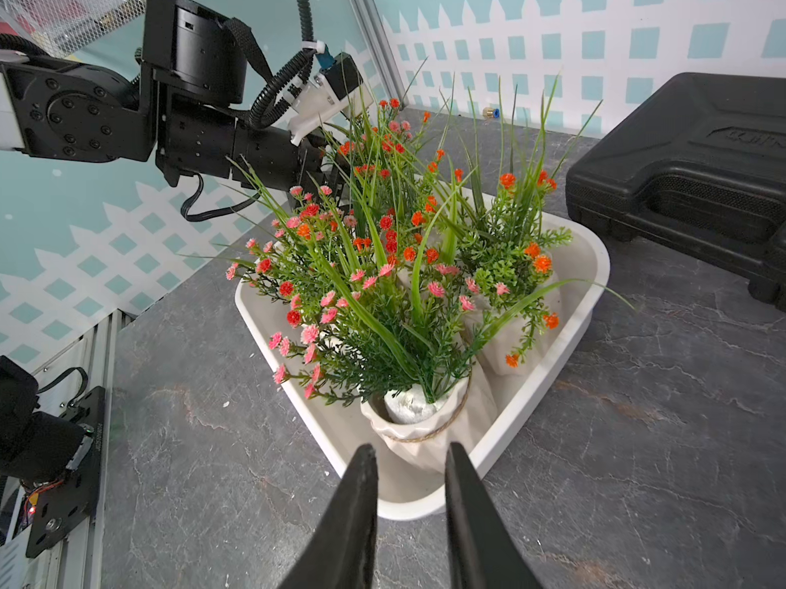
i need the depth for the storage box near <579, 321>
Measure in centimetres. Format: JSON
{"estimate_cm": 22}
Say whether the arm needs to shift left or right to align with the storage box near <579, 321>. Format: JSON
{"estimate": "right"}
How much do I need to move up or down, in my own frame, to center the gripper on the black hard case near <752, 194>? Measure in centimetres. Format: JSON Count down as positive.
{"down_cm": -3}
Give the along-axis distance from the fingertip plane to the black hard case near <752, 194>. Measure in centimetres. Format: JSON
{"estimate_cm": 19}
